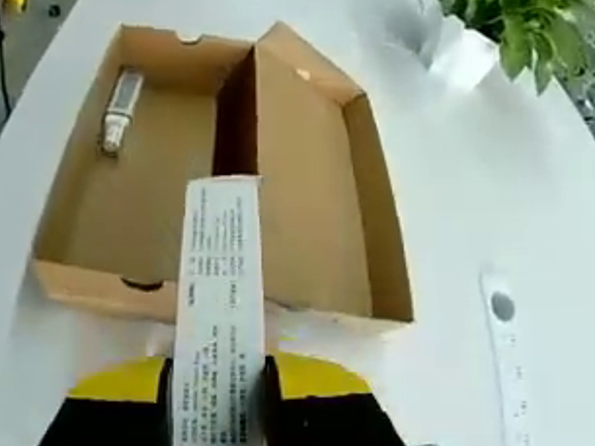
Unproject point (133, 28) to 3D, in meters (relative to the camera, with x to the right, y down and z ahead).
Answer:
(-0.173, -0.213, 0.385)

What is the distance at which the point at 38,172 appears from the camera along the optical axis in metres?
0.358

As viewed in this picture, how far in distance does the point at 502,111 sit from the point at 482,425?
580 millimetres

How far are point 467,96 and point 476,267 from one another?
1.217 feet

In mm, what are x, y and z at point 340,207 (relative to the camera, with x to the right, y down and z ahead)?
(44, -16, 421)

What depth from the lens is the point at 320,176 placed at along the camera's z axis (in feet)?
1.346

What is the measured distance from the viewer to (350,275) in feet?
1.242

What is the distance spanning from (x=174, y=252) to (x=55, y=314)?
12.3 centimetres

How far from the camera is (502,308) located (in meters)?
0.457

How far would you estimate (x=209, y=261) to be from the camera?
138 mm

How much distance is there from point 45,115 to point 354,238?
37.0 centimetres

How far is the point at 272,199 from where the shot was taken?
0.328 metres

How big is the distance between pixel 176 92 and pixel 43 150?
178 millimetres

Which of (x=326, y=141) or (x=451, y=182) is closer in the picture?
(x=326, y=141)

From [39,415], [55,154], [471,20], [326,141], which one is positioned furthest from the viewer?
[471,20]

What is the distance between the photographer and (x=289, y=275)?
307 millimetres

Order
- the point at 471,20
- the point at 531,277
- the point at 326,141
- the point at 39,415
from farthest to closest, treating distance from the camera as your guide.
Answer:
1. the point at 471,20
2. the point at 531,277
3. the point at 326,141
4. the point at 39,415

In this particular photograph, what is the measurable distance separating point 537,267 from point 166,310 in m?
0.495

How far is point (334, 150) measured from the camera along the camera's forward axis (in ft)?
1.503

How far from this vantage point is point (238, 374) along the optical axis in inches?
4.41

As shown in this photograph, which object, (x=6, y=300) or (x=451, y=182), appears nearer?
(x=6, y=300)

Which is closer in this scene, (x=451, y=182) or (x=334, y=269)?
(x=334, y=269)

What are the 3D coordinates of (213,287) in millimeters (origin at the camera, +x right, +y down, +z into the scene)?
(-27, 21, 131)
